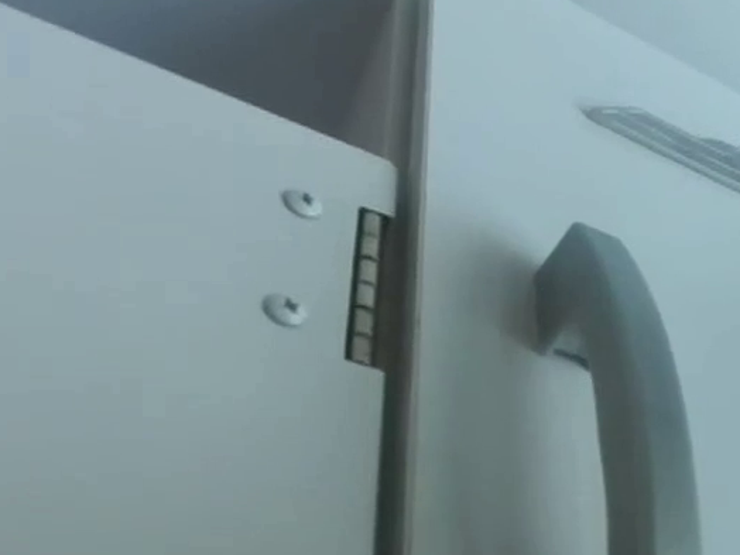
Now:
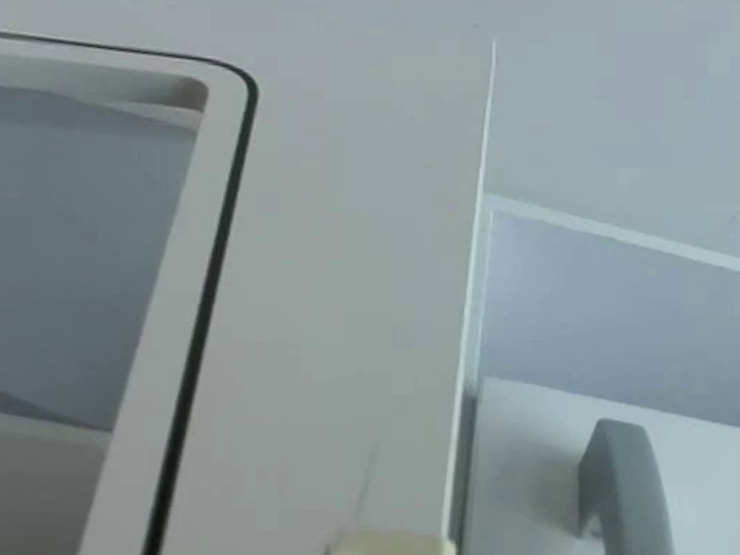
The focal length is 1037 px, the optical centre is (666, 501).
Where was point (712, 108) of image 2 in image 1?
out of view
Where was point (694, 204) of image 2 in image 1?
out of view
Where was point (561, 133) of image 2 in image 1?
out of view
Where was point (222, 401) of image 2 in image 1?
out of view
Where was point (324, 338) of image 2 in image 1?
out of view
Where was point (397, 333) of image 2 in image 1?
out of view
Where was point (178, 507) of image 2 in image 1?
out of view
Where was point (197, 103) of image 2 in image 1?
out of view
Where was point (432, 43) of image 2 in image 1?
out of view
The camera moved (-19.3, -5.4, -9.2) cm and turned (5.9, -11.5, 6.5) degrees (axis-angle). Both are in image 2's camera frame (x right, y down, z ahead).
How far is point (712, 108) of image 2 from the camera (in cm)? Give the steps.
Match in image 1: out of view, so can't triangulate
Depth by eye ≈ 40.1 cm
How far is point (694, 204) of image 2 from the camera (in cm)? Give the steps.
Match in image 1: out of view, so can't triangulate
Depth by eye ≈ 42.8 cm
